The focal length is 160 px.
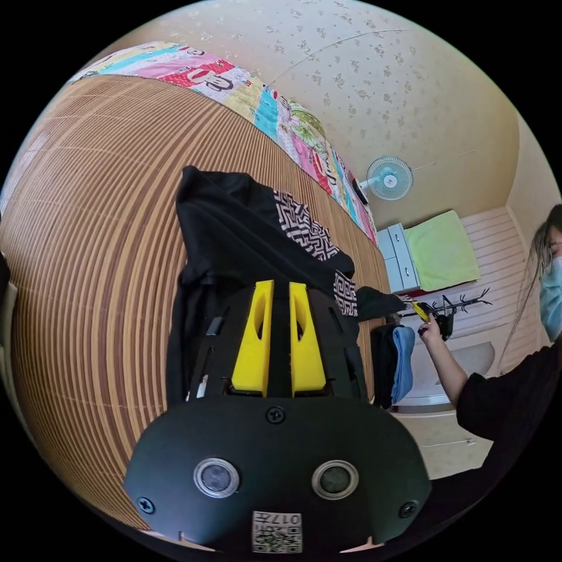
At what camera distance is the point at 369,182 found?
3.716 ft

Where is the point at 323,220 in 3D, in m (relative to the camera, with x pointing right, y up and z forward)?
(0.126, 0.205, 0.488)

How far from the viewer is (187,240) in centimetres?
16.7

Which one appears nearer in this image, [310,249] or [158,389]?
[158,389]

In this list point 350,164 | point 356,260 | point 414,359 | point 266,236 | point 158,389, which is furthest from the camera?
point 414,359

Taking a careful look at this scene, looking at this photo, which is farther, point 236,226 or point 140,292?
point 236,226

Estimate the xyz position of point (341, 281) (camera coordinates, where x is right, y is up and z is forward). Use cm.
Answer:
(15.0, 1.2, 41.4)

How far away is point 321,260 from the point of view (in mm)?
401

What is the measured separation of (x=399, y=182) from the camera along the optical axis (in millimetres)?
951

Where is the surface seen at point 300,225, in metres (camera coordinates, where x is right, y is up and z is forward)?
(0.039, 0.137, 0.359)

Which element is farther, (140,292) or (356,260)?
(356,260)

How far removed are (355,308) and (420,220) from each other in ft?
8.071

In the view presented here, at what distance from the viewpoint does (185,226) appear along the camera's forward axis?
16.8cm

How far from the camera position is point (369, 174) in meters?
1.058

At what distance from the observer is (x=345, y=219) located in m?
0.678

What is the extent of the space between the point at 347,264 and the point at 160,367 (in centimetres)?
46.6

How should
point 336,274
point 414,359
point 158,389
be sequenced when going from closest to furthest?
point 158,389 → point 336,274 → point 414,359

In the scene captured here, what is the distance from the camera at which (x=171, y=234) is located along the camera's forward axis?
0.161 metres

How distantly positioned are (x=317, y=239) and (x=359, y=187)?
1157mm

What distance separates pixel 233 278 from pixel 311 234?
0.840 feet

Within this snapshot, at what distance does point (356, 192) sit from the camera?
3.741 ft

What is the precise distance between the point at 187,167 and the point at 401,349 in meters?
0.843

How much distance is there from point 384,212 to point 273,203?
84.60 inches
